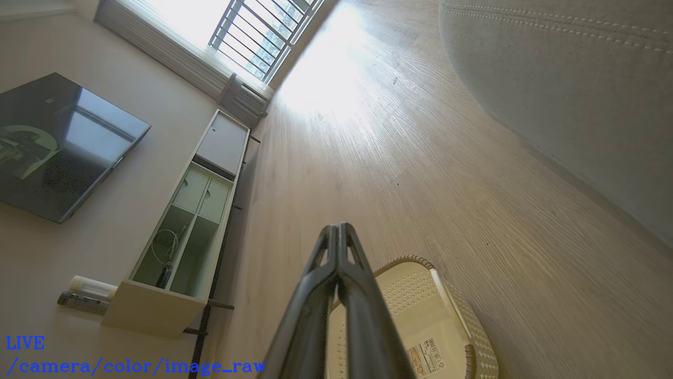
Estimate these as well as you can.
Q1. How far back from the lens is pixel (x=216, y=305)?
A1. It's 1.31 m away.

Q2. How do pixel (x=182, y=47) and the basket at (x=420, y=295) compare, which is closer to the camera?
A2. The basket at (x=420, y=295), it seems.

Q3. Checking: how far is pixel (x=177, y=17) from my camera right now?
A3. It's roughly 3.08 m from the lens.

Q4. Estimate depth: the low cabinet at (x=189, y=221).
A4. 1.54 m.

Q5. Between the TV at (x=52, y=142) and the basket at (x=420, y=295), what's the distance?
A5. About 2.16 m, straight-line.

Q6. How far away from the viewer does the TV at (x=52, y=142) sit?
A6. Roughly 1.48 m.

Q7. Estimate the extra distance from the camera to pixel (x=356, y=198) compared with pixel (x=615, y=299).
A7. Approximately 0.59 m.

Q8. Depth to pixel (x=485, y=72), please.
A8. Somewhere near 0.30 m.

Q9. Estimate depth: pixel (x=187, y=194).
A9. It's about 1.59 m away.

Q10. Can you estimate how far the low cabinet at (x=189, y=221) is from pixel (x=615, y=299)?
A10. Straight line: 1.74 m.

